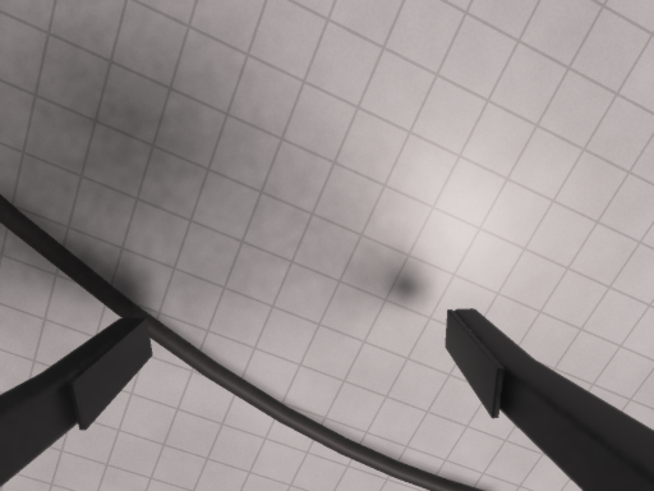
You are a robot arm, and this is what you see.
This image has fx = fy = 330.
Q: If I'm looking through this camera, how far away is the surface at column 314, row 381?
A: Maybe 14.1 centimetres.
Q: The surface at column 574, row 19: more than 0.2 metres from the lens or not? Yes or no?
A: no
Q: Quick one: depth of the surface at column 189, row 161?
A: I'd estimate 11.8 centimetres.
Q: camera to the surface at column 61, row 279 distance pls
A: 12.7 centimetres.
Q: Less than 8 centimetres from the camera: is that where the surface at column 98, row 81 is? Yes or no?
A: no
